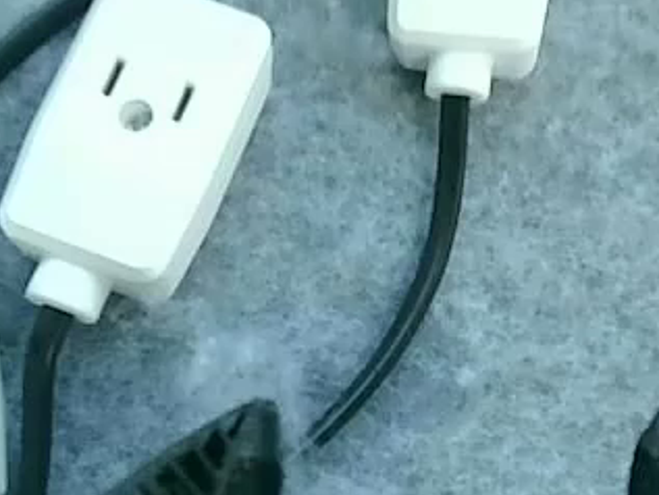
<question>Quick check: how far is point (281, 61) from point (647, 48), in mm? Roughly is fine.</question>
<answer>Somewhere around 74 millimetres.</answer>
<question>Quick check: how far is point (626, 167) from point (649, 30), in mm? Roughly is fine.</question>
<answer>Somewhere around 32 millimetres.</answer>
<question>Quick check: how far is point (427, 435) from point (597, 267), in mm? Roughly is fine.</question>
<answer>Somewhere around 45 millimetres.</answer>
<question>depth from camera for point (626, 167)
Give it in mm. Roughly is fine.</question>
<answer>I'd say 178 millimetres.</answer>
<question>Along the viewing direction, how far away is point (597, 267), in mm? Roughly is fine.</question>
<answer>Point (597, 267) sits about 171 millimetres away.</answer>
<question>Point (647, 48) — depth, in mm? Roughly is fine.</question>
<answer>188 millimetres from the camera.</answer>
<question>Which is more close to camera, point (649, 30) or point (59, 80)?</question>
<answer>Point (59, 80) is nearer.</answer>
